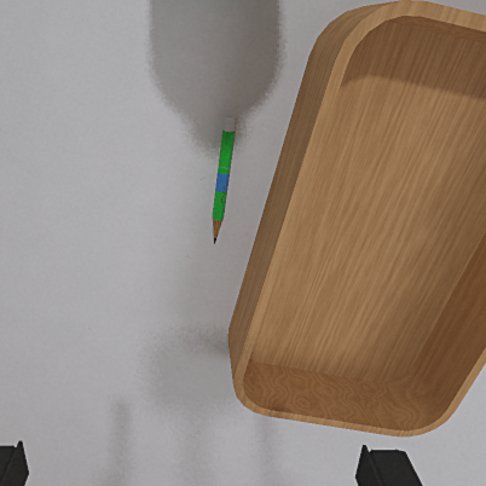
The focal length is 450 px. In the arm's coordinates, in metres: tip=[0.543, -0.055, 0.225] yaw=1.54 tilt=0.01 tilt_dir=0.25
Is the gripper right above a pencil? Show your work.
Pencil: at (224, 173)
Spot straight below the gripper: (191, 192)
Offset right in the picture ≈ 0.021 m
Offset up in the picture ≈ 0.016 m
Picture right, in the arm's axes = (cos(yaw), sin(yaw)) = (cos(1.54), sin(1.54)) = (0.031, 1.000)
Picture up, in the arm's axes = (-sin(yaw), cos(yaw)) = (-1.000, 0.031)
Move = offset right × picture right + offset up × picture up = 0.021 × (0.031, 1.000) + 0.016 × (-1.000, 0.031) = (-0.015, 0.021) m
New position = tip + move = (0.543, -0.055) + (-0.015, 0.021) = (0.528, -0.034) m
Distance to move = √((-0.015)² + 0.021²) = 0.026 m
Lined up (within 0.02 m)? 0.026 ≥ 0.02, so no
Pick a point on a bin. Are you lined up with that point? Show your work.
Bin: at (404, 217)
Spot straight below the gripper: (191, 192)
Offset right in the picture ≈ 0.148 m
Offset up in the picture ≈ -0.016 m
Picture right, in the arm's axes = (cos(yaw), sin(yaw)) = (cos(1.54), sin(1.54)) = (0.031, 1.000)
Picture up, in the arm's axes = (-sin(yaw), cos(yaw)) = (-1.000, 0.031)
Move = offset right × picture right + offset up × picture up = 0.148 × (0.031, 1.000) + (-0.016) × (-1.000, 0.031) = (0.021, 0.148) m
New position = tip + move = (0.543, -0.055) + (0.021, 0.148) = (0.564, 0.093) m
Distance to move = √(0.021² + 0.148²) = 0.149 m
Lined up (within 0.02 m)? 0.149 ≥ 0.02, so no
